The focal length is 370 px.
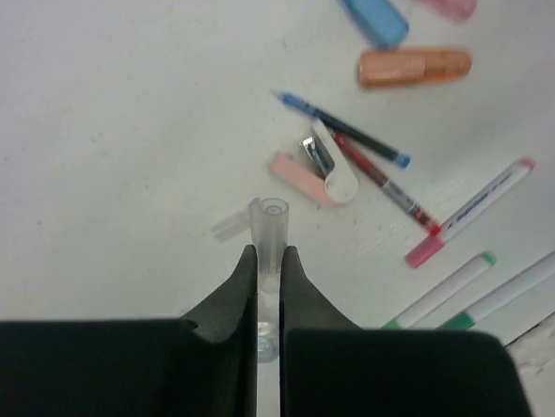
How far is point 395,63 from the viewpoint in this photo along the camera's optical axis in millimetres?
285

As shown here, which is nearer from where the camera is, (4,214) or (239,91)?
(239,91)

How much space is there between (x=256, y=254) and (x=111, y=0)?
0.949ft

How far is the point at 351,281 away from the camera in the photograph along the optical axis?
30.8 centimetres

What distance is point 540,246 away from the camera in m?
0.295

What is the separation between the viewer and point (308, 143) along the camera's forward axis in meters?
0.303

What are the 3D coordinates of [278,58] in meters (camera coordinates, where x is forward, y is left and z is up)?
(0.302, -0.001, 0.123)

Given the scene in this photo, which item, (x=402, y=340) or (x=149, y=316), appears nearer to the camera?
(x=402, y=340)

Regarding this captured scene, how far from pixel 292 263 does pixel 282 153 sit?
0.570ft

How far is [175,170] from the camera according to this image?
1.027ft

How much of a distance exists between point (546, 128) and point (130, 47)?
0.350m

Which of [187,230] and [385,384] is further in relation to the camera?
[187,230]

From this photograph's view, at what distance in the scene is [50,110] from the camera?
1.041 feet

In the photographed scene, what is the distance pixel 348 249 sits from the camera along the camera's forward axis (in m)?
0.307

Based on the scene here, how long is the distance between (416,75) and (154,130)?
218mm

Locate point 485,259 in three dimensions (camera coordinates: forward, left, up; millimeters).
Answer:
(298, -174, -42)

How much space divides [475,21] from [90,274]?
0.386 meters

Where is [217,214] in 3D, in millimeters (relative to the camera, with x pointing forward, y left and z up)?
(313, 50, -5)

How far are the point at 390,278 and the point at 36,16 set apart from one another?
0.371 meters

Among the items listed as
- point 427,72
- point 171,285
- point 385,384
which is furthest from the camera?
point 171,285

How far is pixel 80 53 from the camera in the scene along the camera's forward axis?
313 mm

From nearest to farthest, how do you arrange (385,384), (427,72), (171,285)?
(385,384), (427,72), (171,285)

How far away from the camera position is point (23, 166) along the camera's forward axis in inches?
12.67
